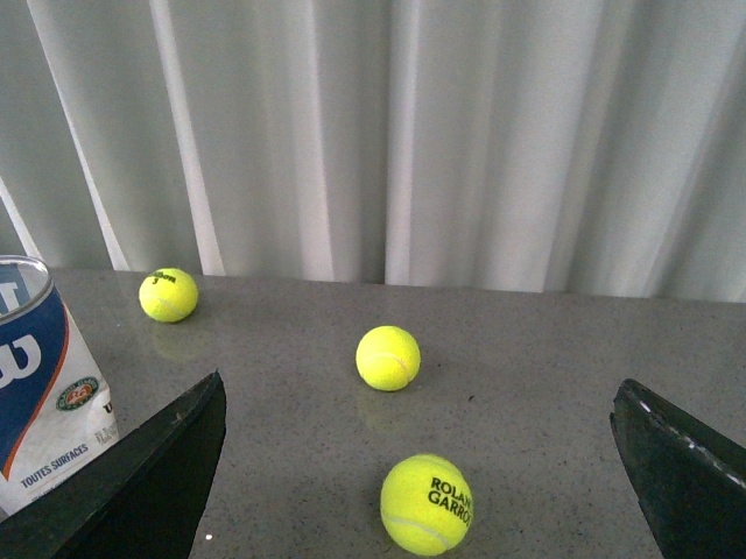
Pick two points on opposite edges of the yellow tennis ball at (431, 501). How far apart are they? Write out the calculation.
Physical size ≈ 6.5 cm
Endpoints: (384, 525), (467, 484)
Size in the image = √((467 - 384)² + (525 - 484)²) = 93 px
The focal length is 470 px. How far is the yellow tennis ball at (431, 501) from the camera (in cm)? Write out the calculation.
Distance from the camera = focal length × physical size / size in the image = 470 × 6.5 / 93 = 32.8 cm
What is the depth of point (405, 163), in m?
0.587
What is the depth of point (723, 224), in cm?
63.0
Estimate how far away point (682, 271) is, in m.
0.682
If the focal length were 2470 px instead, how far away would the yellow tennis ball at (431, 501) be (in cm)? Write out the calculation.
Distance from the camera = focal length × physical size / size in the image = 2470 × 6.5 / 93 = 172.6 cm
